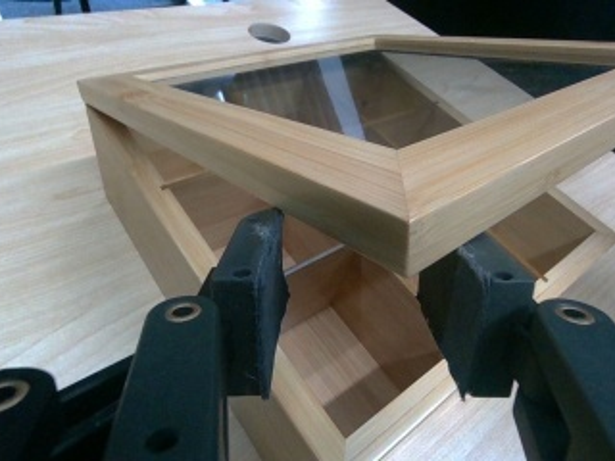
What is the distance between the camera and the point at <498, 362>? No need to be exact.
74 millimetres
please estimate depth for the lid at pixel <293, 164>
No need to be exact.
95 millimetres
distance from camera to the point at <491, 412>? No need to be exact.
237 millimetres
